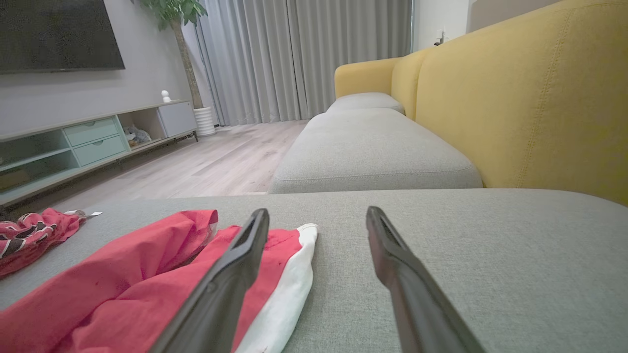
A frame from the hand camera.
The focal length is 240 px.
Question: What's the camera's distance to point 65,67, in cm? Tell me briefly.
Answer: The camera sees point 65,67 at a depth of 180.4cm.

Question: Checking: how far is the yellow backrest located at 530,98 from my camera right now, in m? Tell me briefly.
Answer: The yellow backrest located at 530,98 appears at a camera distance of 0.468m.

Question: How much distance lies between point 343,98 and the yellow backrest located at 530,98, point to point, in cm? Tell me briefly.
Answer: The real-world distance between point 343,98 and the yellow backrest located at 530,98 is approximately 206.9cm.

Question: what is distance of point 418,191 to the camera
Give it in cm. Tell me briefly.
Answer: The depth of point 418,191 is 43.2cm.

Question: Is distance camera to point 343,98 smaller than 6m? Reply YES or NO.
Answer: YES

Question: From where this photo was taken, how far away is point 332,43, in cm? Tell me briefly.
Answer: Measured from the camera, point 332,43 is 321.2cm away.

